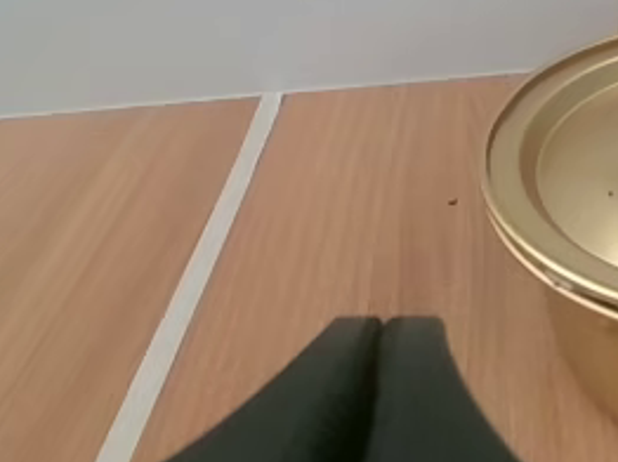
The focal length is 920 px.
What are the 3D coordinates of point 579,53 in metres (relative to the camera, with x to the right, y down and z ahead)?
(0.099, -0.065, 0.324)

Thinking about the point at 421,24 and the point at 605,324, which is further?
the point at 421,24

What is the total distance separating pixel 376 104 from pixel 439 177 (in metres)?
0.084

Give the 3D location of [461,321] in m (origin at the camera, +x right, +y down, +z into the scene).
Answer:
(0.055, 0.033, 0.334)

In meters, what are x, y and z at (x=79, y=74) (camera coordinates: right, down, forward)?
(-0.125, -0.088, 0.534)

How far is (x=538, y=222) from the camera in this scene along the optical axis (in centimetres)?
25.4

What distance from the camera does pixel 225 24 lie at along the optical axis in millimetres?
498

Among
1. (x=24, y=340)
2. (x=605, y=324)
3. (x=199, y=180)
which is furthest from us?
(x=199, y=180)

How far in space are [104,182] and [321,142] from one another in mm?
106

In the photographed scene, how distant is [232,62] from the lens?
511mm

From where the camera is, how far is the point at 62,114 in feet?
1.802

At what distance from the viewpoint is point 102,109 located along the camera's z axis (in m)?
0.546

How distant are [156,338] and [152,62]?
20.7 cm

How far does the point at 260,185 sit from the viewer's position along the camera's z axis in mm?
441

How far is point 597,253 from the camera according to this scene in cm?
24.0

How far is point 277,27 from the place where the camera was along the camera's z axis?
19.40 inches

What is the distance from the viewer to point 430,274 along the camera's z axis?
360 mm

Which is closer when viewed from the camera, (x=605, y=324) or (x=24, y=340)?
(x=605, y=324)

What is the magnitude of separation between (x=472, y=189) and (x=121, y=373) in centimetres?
15.9

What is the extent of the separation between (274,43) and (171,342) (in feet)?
0.654

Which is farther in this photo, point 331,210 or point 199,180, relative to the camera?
point 199,180

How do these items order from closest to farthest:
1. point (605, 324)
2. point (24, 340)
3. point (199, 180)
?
point (605, 324), point (24, 340), point (199, 180)

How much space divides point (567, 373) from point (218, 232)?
0.175m
